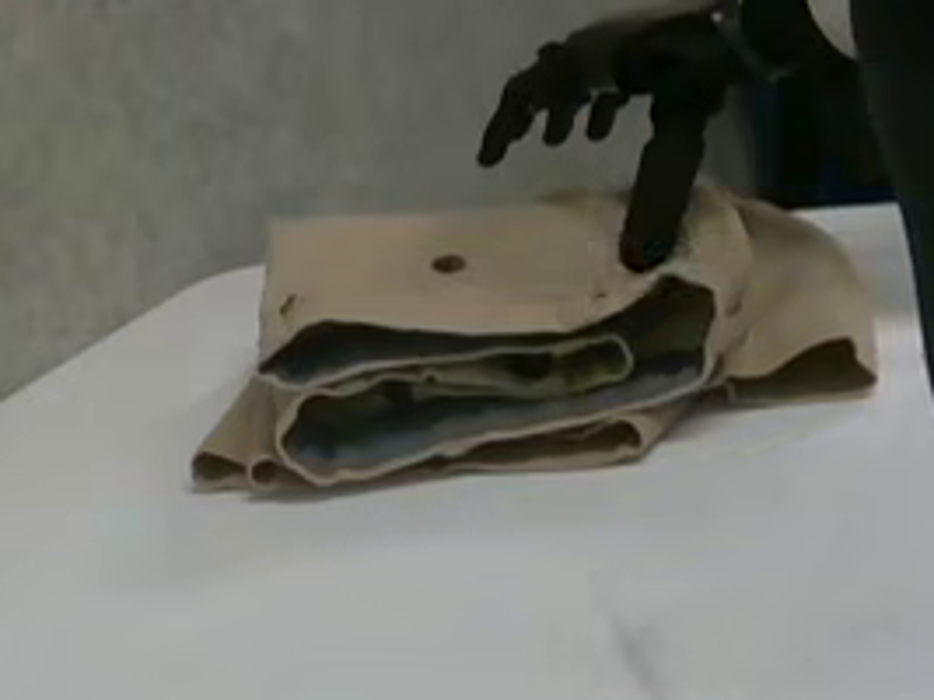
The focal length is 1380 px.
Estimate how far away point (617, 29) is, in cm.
63.2
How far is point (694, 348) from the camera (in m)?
0.553
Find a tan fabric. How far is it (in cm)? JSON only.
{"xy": [491, 337], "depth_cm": 55.7}
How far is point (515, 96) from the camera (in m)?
0.679
